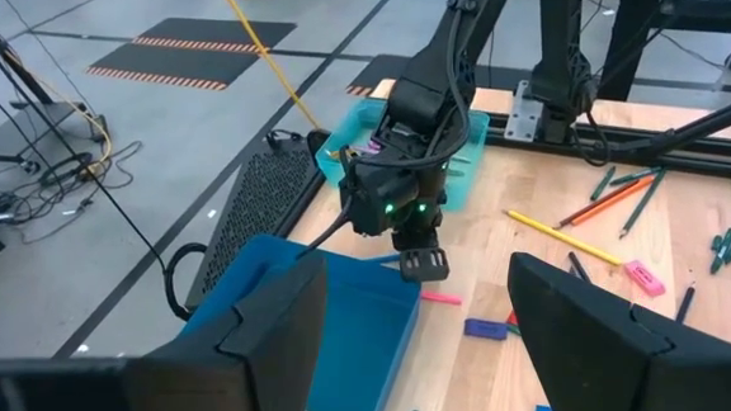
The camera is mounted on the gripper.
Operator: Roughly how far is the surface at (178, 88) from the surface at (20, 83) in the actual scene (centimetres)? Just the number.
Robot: 103.4
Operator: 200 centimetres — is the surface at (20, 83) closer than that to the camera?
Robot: No
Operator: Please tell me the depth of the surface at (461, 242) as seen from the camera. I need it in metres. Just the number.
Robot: 0.602
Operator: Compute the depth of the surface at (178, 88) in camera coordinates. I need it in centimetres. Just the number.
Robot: 302.5
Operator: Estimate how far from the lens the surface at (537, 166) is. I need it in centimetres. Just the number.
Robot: 68.4
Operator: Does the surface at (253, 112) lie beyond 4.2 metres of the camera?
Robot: No
